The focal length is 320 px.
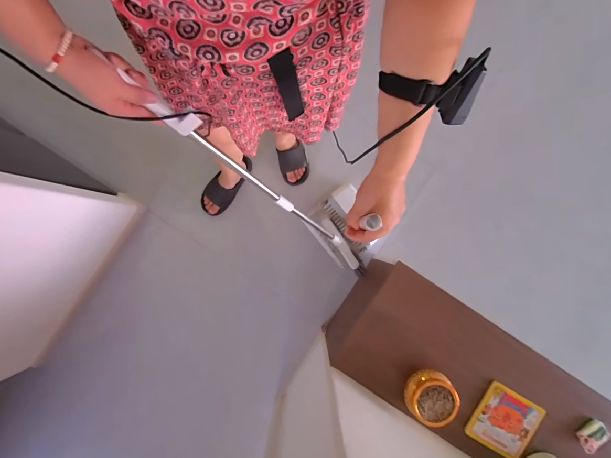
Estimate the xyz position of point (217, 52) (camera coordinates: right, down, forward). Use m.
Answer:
(-0.096, -0.192, 0.351)

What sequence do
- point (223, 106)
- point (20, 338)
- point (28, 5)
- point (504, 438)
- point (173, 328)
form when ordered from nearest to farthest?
1. point (28, 5)
2. point (223, 106)
3. point (504, 438)
4. point (20, 338)
5. point (173, 328)

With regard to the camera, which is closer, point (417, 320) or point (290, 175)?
point (417, 320)

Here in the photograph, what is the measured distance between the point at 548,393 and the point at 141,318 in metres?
1.797

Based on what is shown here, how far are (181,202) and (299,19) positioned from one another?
160.4 centimetres

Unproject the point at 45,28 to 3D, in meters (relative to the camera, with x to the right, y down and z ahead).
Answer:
(-0.299, -0.232, 0.374)

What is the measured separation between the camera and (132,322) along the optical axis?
1.640 metres

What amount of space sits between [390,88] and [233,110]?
0.252 meters

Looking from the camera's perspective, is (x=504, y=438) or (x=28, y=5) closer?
(x=28, y=5)

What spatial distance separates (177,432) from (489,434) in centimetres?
150.4

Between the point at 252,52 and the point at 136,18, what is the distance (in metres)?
0.121

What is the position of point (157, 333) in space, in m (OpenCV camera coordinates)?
(-0.807, 0.570, 1.730)

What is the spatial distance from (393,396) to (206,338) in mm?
1266

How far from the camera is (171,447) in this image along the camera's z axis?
162.8 centimetres

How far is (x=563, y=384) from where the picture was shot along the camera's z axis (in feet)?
3.378

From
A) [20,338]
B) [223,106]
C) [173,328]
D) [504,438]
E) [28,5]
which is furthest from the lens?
[173,328]

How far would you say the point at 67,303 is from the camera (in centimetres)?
140.6

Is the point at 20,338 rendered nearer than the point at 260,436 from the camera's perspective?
Yes

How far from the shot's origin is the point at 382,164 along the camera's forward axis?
41.5 cm

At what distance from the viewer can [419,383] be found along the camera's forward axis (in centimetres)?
90.5

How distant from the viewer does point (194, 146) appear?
1652mm

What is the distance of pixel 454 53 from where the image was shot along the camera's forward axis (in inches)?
13.40

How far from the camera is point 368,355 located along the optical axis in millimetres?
987
